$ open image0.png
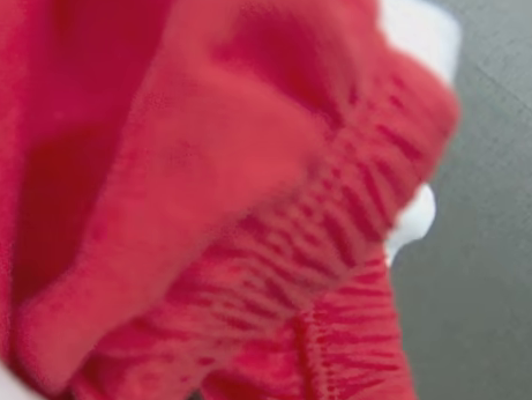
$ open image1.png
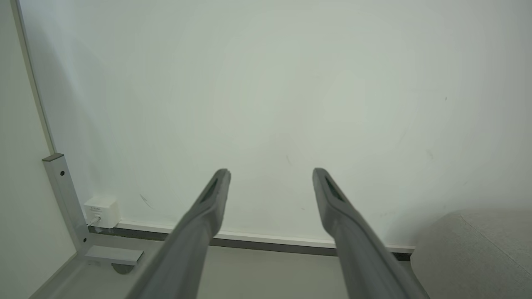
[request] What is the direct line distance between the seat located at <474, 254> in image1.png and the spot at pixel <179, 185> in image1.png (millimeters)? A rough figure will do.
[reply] 807 mm.
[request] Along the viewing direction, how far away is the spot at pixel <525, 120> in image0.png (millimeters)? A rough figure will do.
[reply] 427 mm.
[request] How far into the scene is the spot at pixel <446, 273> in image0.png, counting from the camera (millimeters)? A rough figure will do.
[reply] 440 mm.
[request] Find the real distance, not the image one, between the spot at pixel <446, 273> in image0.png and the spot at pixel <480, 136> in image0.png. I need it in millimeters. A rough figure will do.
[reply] 93 mm.
